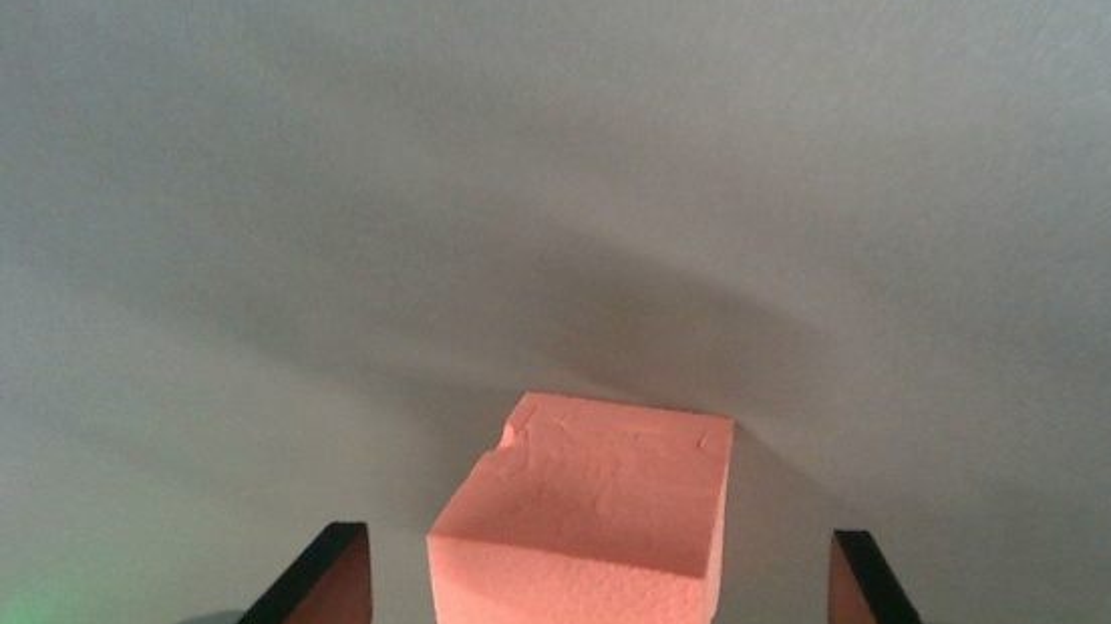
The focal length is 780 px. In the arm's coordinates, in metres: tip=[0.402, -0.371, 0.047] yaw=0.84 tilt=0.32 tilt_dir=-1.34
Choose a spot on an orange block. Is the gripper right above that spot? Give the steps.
Orange block: at (584, 592)
Where the gripper would land: (601, 573)
Gap right in the picture: about -0.001 m
Gap up in the picture: about 0.001 m
Picture right, in the arm's axes = (cos(yaw), sin(yaw)) = (cos(0.84), sin(0.84)) = (0.667, 0.745)
Picture up, in the arm's axes = (-sin(yaw), cos(yaw)) = (-0.745, 0.667)
Move = gap right * picture right + gap up * picture up = -0.001 * (0.667, 0.745) + 0.001 * (-0.745, 0.667) = (-0.001, 0.000) m
Goal = tip + move = (0.402, -0.371) + (-0.001, 0.000) = (0.401, -0.371) m
Distance to move = sqrt((-0.001)^2 + 0.000^2) = 0.001 m
Lined up (within 0.02 m)? 0.001 < 0.02, so yes
